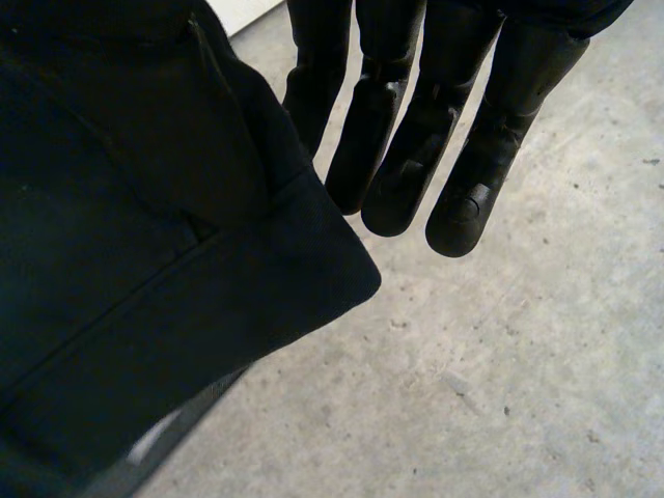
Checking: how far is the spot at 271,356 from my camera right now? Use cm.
The depth is 64.9 cm.

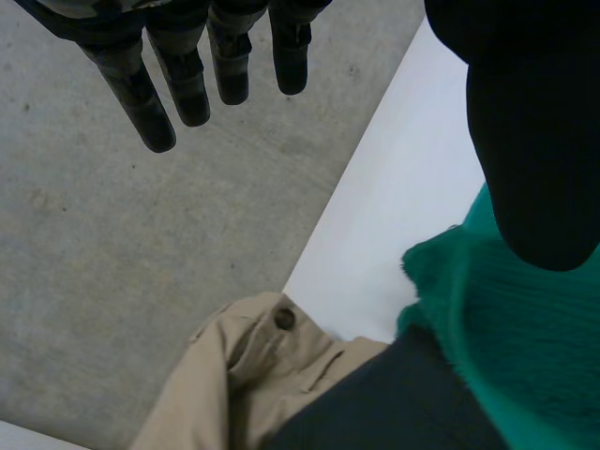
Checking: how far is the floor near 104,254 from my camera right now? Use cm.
The depth is 58.8 cm.

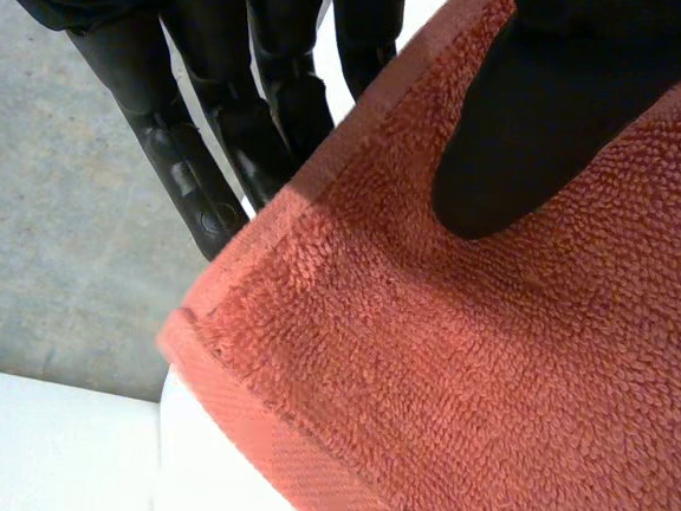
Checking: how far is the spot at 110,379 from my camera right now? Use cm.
The depth is 59.3 cm.

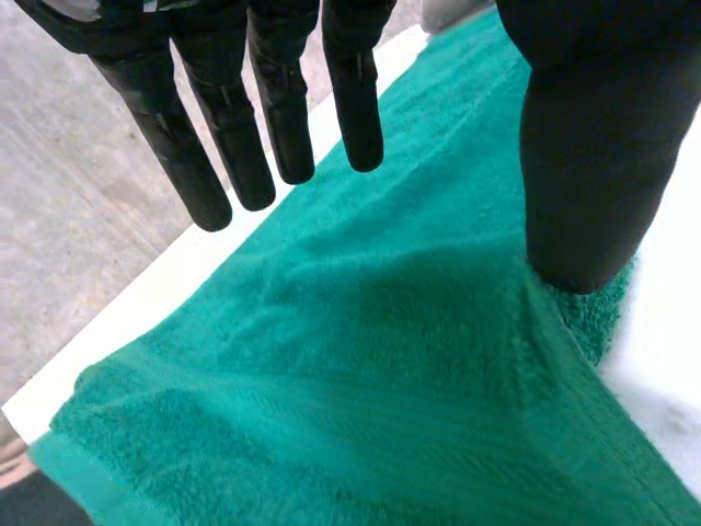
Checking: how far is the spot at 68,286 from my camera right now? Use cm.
The depth is 59.3 cm.

